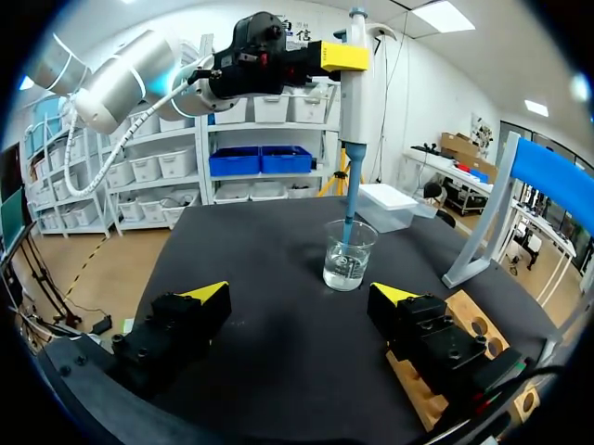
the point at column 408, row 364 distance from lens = 133 millimeters
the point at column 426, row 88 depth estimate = 2017 millimeters
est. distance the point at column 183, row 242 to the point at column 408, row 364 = 402 millimeters
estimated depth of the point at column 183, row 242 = 327 millimeters
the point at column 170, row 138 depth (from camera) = 1621 millimeters
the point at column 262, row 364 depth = 153 millimeters
